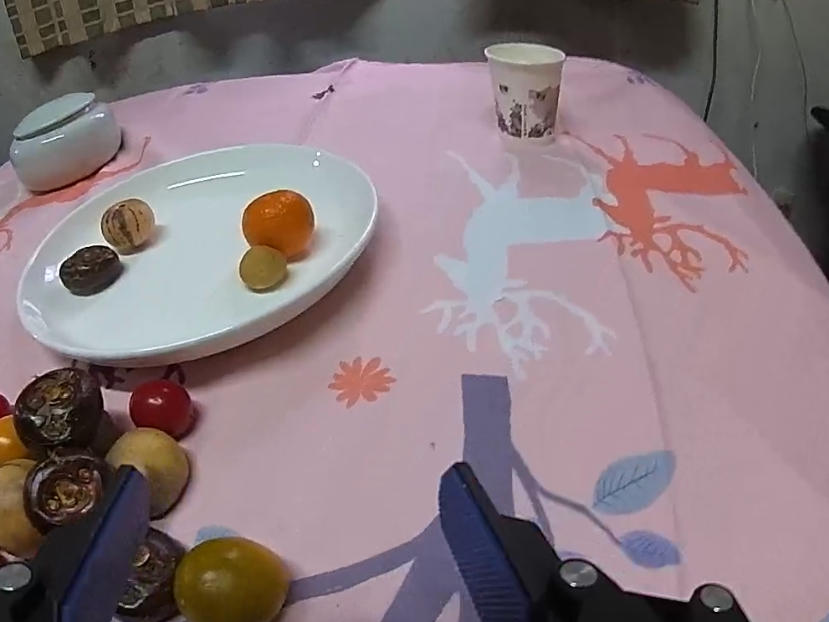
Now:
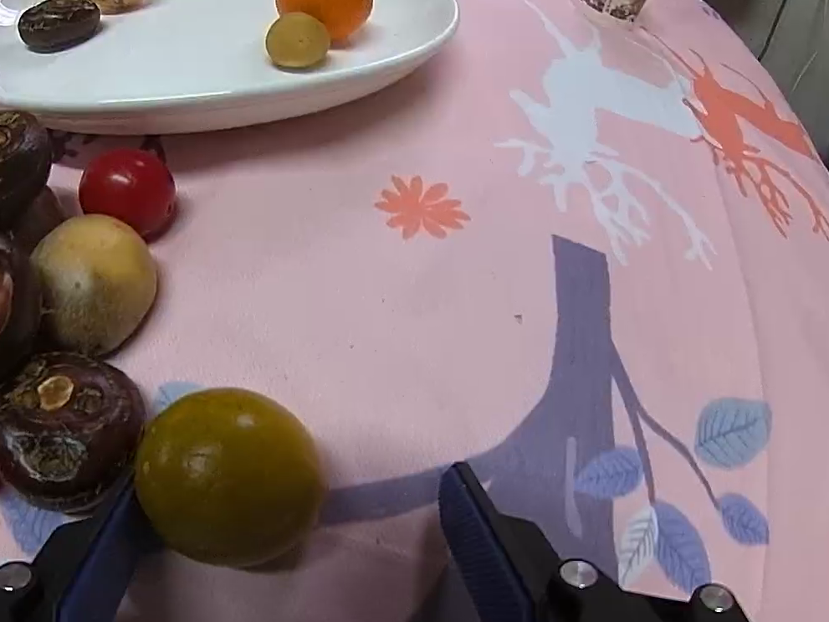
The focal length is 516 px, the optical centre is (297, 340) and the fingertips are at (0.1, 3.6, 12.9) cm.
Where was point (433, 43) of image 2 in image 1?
[361, 241]
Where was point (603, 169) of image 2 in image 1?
[511, 302]
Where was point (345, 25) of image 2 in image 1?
[297, 242]
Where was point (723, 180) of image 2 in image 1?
[628, 267]
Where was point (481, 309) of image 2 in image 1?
[403, 447]
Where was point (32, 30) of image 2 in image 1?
[70, 280]
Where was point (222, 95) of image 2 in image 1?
[217, 332]
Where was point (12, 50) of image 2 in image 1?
[58, 296]
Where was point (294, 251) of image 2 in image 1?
[275, 432]
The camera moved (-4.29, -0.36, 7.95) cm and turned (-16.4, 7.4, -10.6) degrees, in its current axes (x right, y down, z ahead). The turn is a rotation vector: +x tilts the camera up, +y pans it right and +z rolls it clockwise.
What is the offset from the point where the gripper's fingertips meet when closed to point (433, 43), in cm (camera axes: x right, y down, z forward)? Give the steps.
Match in image 1: (361, 241)
Lens distortion: too large to triangulate
Estimated depth ≈ 17.4 cm
Right of the camera ≈ 5.4 cm
Down from the camera ≈ -11.8 cm
From the fingertips = (right, down, depth) − fingertips = (5.4, -11.8, 17.4) − (0.1, 3.6, 12.9) = (5.3, -15.4, 4.5) cm
Between the fingers? no
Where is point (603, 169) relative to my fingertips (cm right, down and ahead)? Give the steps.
Match in image 1: (511, 302)
Lens distortion: too large to triangulate
Estimated depth ≈ 19.2 cm
Right of the camera ≈ 13.7 cm
Down from the camera ≈ -7.7 cm
From the fingertips = (right, down, depth) − fingertips = (13.7, -7.7, 19.2) − (0.1, 3.6, 12.9) = (13.6, -11.3, 6.3) cm
Between the fingers? no
